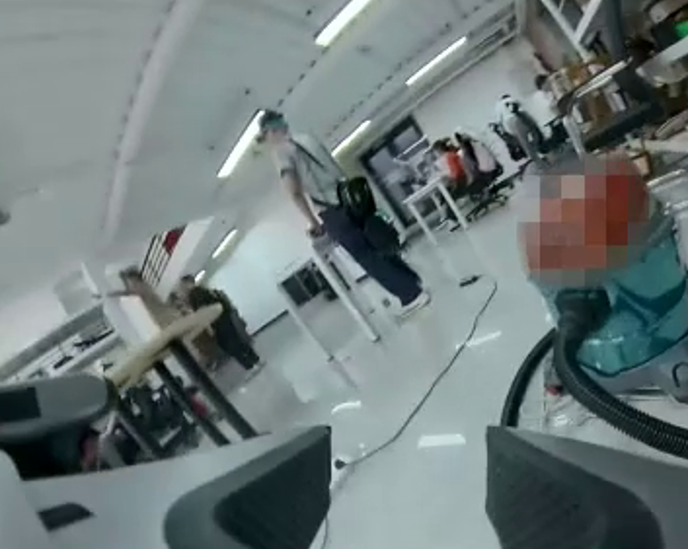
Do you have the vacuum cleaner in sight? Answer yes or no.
yes

